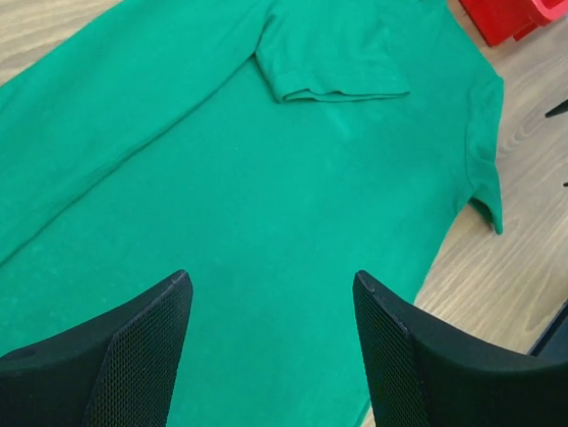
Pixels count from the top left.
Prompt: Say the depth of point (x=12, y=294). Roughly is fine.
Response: 25 centimetres.

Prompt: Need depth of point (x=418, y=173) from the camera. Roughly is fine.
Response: 42 centimetres.

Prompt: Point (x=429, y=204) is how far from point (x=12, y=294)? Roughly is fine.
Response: 37 centimetres.

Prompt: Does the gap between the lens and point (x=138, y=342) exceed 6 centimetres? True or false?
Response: True.

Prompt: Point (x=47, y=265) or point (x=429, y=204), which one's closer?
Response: Point (x=47, y=265).

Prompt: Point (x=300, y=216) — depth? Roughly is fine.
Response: 35 centimetres.

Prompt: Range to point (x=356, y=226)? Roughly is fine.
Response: 37 centimetres.

